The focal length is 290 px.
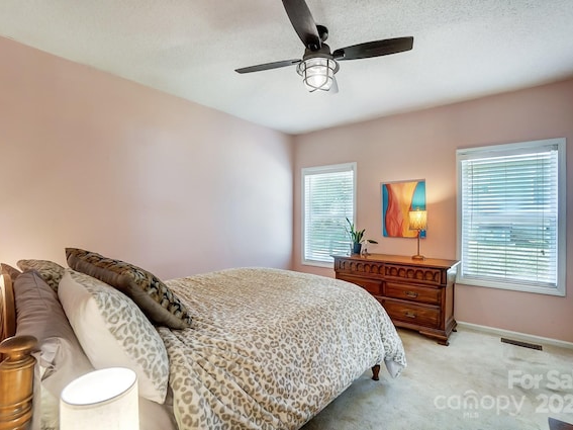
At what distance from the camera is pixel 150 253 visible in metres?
3.18

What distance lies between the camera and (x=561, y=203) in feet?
9.63

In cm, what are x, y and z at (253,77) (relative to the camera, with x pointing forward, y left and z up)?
(290, 33, 135)

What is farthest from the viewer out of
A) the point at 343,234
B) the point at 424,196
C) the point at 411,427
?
the point at 343,234

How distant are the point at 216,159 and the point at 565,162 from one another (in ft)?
12.5

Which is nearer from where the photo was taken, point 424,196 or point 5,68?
point 5,68

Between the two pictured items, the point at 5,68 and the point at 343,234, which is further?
the point at 343,234

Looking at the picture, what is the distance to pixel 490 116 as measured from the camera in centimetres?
332

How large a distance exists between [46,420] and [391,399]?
205 cm

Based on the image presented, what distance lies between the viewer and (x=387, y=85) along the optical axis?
3.08 meters

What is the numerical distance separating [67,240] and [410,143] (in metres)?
3.97

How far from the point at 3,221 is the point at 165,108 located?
180 centimetres

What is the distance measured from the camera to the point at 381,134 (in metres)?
4.12

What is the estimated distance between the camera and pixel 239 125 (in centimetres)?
413

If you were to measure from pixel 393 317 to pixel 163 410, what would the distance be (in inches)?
110

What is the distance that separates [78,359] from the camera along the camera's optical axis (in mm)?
1037

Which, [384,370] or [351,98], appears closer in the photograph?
[384,370]

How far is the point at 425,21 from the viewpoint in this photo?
6.81ft

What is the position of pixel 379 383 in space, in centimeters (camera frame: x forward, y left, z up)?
(232, -74, -133)

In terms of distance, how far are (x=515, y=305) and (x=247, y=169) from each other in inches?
143

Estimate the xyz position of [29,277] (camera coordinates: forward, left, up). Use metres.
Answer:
(1.40, 1.21, -0.30)

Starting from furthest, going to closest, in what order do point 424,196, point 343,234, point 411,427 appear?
point 343,234, point 424,196, point 411,427

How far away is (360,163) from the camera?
4322 mm
